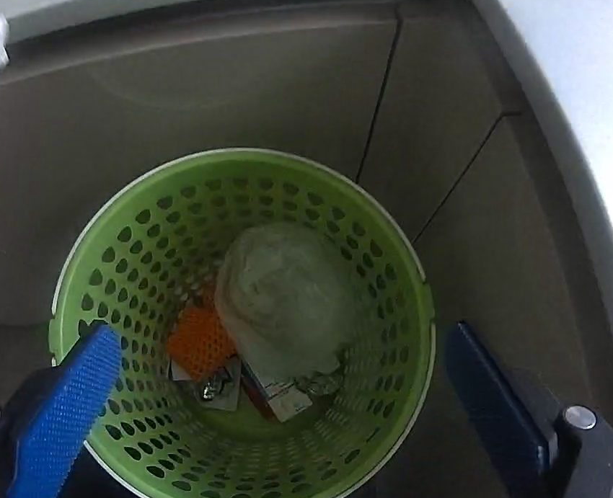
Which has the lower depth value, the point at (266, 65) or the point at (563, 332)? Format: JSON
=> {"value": "point at (563, 332)"}
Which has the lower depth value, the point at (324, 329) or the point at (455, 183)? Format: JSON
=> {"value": "point at (455, 183)"}
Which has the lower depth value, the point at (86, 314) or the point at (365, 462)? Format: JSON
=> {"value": "point at (365, 462)"}
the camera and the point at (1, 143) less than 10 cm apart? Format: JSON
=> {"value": false}
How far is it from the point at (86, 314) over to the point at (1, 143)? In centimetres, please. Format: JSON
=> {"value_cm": 15.3}
